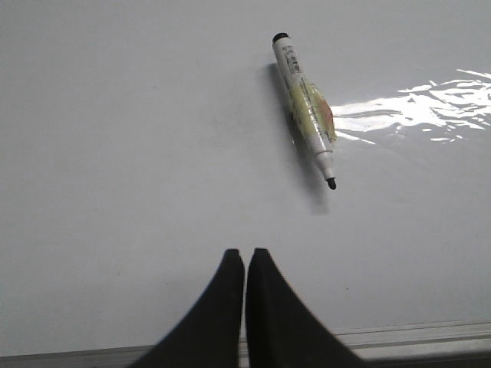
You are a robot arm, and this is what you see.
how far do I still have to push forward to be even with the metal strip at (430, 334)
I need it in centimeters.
8.4 centimeters from the fingertips.
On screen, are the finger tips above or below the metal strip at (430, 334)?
The finger tips appear above the metal strip at (430, 334) in the frame.
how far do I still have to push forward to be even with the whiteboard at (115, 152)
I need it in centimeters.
18.5 centimeters from the fingertips.
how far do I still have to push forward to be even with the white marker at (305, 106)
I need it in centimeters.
16.9 centimeters from the fingertips.
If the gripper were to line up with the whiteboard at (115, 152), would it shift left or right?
Left, judging by the image.
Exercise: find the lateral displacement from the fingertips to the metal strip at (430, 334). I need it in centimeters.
11.4 centimeters to the right to line up with the metal strip at (430, 334).
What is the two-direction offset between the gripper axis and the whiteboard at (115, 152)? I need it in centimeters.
To center the whiteboard at (115, 152) on the tool axis, the gripper moves 9.9 centimeters to the left and 2.0 centimeters down.
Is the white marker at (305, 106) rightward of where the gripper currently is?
Yes
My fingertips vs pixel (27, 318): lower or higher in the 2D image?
The fingertips are higher in the 2D image.
